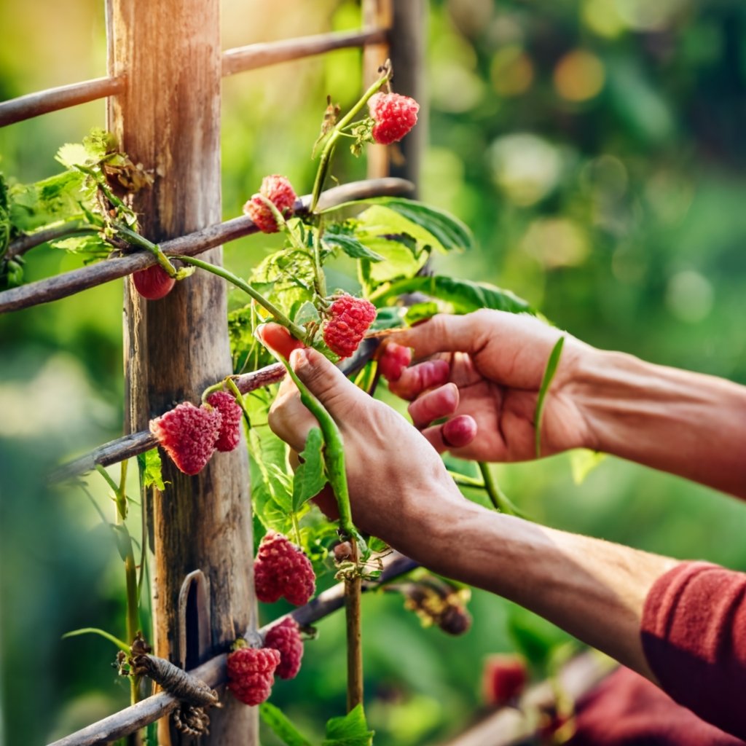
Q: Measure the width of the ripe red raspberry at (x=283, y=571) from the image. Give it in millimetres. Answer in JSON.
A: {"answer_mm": 24}
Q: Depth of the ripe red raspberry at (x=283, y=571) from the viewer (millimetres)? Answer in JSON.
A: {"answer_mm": 570}
